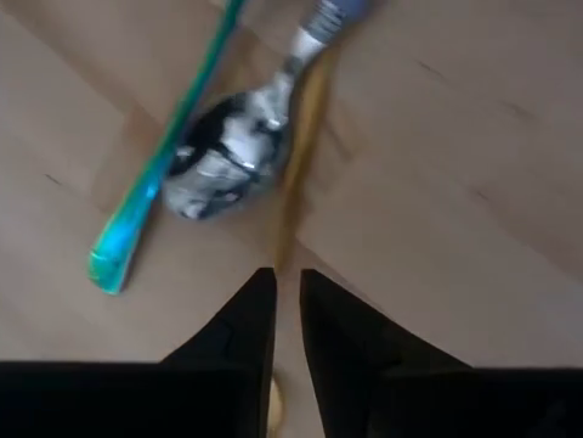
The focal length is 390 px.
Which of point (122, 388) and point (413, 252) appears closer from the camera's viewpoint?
point (122, 388)

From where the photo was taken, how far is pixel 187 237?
15.4 cm

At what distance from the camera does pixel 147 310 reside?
165 mm

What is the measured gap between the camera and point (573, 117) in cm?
11.8

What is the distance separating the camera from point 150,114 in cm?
14.9

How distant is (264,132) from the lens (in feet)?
0.424

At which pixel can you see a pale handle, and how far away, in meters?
(328, 22), 0.118 meters

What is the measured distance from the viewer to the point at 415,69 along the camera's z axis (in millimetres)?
125

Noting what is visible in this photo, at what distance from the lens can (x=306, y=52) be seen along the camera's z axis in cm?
12.4

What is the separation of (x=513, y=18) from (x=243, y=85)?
83 mm

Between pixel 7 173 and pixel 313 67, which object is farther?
pixel 7 173

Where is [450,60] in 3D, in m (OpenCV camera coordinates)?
(0.047, -0.048, 0.123)

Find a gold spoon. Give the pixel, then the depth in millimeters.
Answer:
(294, 172), 137 millimeters

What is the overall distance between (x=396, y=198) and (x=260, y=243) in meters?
0.051

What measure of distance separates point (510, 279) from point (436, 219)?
2.9cm

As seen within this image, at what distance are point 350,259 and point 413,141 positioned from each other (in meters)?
0.044

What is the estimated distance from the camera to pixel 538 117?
4.73 inches

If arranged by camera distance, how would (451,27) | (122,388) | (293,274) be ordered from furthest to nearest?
(293,274), (451,27), (122,388)

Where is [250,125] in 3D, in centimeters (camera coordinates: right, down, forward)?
(-1.4, -3.0, 12.9)
